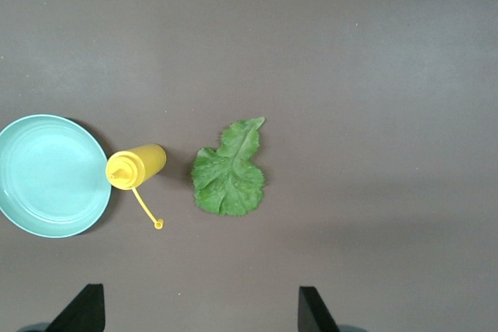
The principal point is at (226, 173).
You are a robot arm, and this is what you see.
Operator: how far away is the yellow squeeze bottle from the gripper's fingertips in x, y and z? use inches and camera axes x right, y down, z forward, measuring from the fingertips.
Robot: (-3.9, -2.6, 8.7)
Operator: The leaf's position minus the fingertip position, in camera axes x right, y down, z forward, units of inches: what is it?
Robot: (0.6, -1.7, 14.5)
